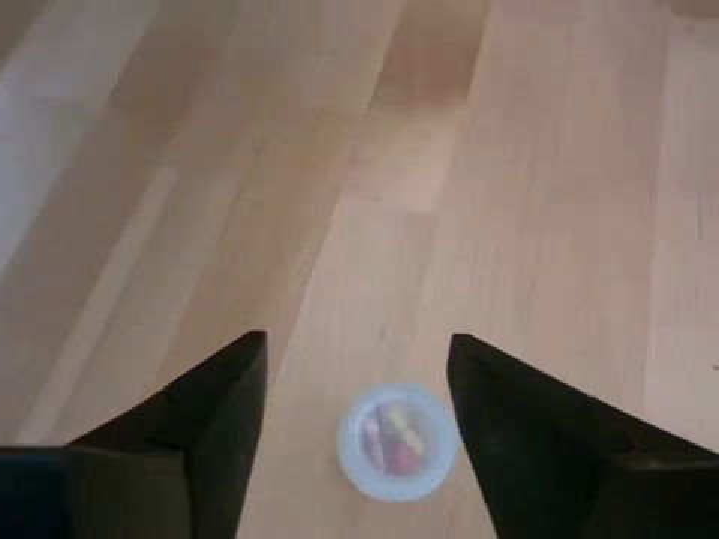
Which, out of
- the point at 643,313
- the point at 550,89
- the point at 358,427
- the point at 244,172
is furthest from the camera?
the point at 550,89

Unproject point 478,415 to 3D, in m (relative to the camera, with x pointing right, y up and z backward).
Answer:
(0.022, -0.027, -0.091)

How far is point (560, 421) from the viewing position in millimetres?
68

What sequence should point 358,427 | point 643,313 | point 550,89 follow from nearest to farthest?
point 358,427 → point 643,313 → point 550,89

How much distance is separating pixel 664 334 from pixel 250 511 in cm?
18.1

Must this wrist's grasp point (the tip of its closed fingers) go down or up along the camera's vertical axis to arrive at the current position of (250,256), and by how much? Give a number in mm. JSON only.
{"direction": "up", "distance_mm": 26}

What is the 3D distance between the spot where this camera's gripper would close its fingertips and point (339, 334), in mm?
97

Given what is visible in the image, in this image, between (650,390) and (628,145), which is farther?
(628,145)

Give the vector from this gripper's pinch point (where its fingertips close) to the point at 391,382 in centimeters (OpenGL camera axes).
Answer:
(1.3, -2.6, -8.9)

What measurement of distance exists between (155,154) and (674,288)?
25.1 cm

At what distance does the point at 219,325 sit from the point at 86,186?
0.106 m

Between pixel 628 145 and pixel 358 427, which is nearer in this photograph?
pixel 358 427

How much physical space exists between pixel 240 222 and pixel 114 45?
150 mm

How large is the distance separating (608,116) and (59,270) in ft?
0.921

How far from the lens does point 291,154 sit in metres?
0.244

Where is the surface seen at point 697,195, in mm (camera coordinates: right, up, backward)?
(156, 34, -238)

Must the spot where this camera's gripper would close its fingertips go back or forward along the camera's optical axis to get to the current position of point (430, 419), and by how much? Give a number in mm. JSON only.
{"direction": "forward", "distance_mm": 83}

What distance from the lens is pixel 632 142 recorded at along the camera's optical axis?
0.250 metres

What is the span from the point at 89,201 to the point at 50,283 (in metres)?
0.046

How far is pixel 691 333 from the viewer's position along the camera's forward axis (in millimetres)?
210

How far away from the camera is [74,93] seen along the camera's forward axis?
0.852 ft

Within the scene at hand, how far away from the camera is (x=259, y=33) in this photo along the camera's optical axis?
0.280 m

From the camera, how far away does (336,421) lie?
191 mm

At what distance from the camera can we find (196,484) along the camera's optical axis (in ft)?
0.202

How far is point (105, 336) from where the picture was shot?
0.203 meters

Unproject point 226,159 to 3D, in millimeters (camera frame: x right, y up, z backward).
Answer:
(-68, 56, -243)
